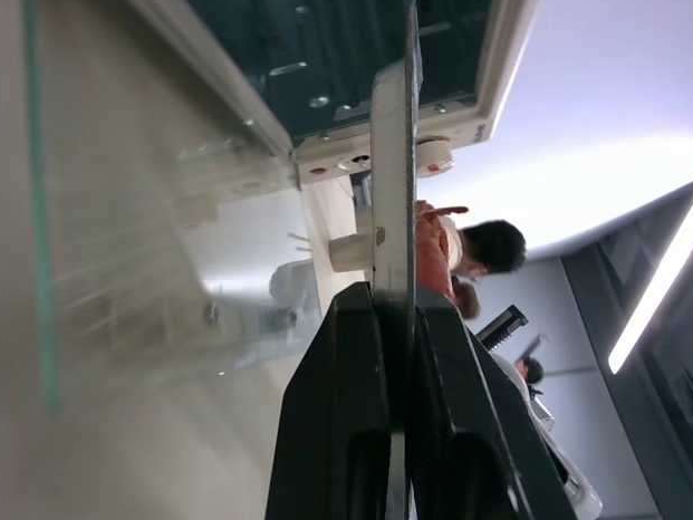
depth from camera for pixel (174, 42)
It's roughly 7.8 in from the lens.
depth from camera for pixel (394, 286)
It's roughly 2.9 in from the lens.
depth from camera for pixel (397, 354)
It's roughly 2.9 in from the lens.
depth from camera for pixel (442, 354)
It's roughly 2.6 in from the lens.
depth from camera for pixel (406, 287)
It's roughly 2.8 in from the lens.
